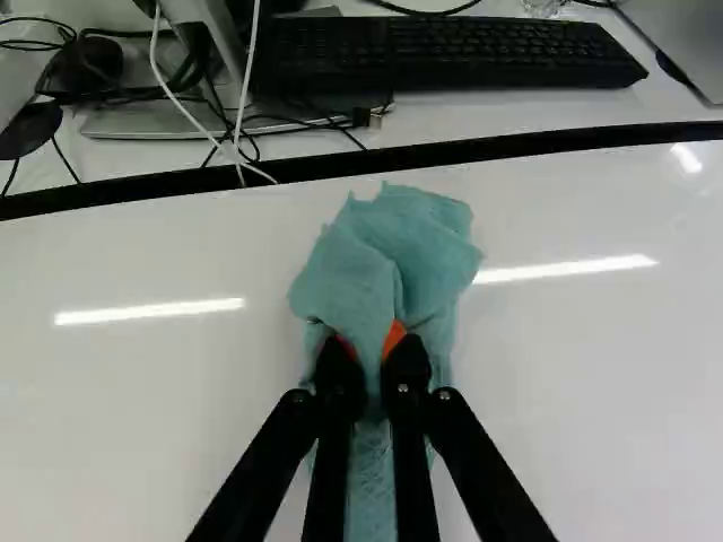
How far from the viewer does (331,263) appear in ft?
0.488

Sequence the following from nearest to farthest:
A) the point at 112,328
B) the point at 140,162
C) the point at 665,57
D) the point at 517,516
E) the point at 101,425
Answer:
1. the point at 517,516
2. the point at 101,425
3. the point at 112,328
4. the point at 140,162
5. the point at 665,57

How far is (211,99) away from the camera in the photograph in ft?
0.884

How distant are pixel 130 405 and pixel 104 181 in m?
0.223

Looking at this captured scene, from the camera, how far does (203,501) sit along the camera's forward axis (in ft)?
0.574

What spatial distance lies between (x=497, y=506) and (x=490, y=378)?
132mm

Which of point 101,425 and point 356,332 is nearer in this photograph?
point 356,332

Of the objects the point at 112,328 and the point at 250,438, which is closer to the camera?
the point at 250,438

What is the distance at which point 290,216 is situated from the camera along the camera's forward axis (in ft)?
0.840

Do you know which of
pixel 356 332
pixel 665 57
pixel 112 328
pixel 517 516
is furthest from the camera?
pixel 665 57

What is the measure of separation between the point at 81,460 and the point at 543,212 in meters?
0.424

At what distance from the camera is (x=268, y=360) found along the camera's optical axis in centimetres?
20.8

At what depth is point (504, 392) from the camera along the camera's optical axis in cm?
20.1

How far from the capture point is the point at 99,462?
181 millimetres

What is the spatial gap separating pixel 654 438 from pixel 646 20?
51.6 centimetres

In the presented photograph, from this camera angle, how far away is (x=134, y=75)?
0.305 metres

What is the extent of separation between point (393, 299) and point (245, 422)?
0.147m

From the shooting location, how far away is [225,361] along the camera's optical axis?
208 mm

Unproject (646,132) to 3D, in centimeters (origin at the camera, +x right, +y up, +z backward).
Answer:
(31.7, 17.2, -30.1)

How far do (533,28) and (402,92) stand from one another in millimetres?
184

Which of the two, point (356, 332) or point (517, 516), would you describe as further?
point (356, 332)

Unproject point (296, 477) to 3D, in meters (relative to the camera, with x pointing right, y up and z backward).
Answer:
(-0.051, -0.133, -0.182)

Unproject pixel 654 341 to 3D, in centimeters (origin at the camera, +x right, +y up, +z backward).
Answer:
(23.0, -4.9, -21.4)
